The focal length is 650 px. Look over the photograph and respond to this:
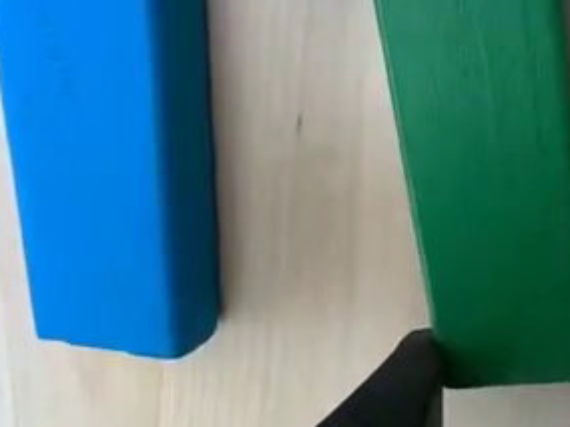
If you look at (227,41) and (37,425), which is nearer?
(227,41)

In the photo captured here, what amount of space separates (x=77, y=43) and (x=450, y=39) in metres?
0.051

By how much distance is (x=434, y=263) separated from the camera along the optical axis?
3.54 inches

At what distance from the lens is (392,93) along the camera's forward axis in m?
0.087

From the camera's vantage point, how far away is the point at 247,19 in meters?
0.103

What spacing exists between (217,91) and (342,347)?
4.6 centimetres

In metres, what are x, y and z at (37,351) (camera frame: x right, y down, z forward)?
(-0.047, 0.027, 0.138)

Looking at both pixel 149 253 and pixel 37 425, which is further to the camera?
pixel 37 425

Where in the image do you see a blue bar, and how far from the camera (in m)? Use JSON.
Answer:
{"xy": [99, 109], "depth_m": 0.099}

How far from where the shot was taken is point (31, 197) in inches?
4.24

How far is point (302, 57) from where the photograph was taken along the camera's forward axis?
100 millimetres

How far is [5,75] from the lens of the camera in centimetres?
10.3

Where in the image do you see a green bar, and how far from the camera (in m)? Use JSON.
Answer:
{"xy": [484, 127], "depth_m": 0.083}

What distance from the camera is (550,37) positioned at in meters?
0.077

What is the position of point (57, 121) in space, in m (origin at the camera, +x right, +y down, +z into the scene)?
(-0.031, -0.013, 0.102)

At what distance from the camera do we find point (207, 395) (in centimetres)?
12.5

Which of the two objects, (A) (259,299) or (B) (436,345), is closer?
(B) (436,345)

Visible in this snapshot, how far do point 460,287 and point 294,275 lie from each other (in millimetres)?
31

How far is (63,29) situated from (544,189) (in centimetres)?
6.9
